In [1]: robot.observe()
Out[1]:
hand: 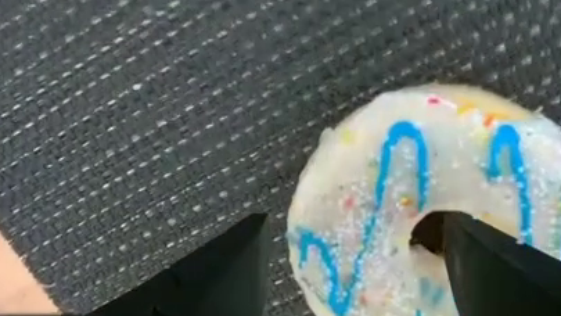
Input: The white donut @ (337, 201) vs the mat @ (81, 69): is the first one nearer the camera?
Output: Yes.
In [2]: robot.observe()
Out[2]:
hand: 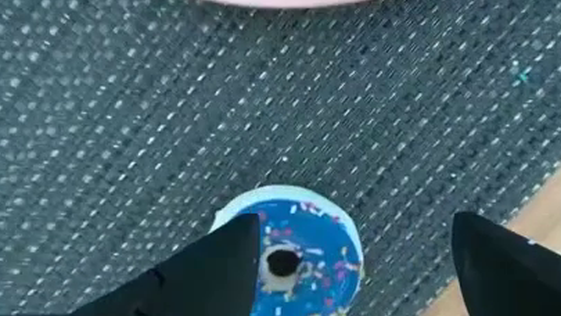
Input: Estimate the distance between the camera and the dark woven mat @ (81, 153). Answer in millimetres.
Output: 153 millimeters from the camera.
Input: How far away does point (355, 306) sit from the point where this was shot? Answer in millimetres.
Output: It's 157 millimeters away.
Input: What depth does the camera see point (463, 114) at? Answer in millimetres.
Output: Close to 143 millimeters.
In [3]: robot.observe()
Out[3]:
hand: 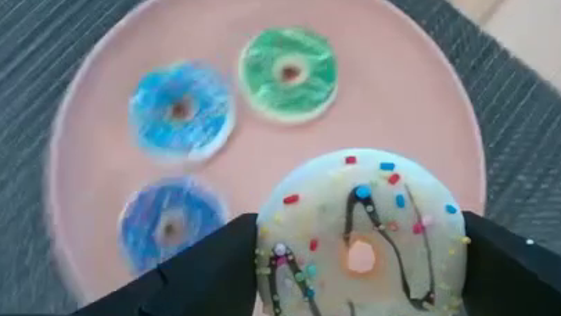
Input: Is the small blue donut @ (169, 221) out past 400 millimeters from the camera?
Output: No.
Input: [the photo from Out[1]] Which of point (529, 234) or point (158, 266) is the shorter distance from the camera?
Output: Point (529, 234) is in front.
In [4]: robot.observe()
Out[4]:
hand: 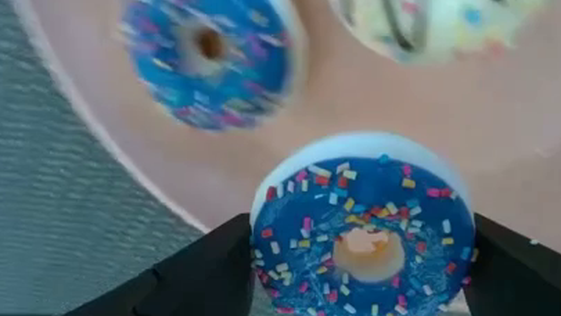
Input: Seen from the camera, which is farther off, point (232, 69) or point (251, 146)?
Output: Point (251, 146) is the more distant one.
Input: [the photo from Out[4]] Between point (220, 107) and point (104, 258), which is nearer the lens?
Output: It's point (220, 107).
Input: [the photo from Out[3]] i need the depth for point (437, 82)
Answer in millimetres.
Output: Around 218 millimeters.
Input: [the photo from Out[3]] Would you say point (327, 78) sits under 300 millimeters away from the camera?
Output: Yes.
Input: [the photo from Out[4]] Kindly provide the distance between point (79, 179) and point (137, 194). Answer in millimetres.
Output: Somewhere around 26 millimeters.
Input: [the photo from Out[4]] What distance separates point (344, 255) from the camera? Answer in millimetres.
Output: The depth is 95 millimeters.
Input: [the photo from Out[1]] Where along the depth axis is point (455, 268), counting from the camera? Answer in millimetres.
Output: Estimated at 95 millimeters.
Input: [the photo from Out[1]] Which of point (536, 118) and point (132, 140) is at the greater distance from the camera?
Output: The farther one is point (132, 140).
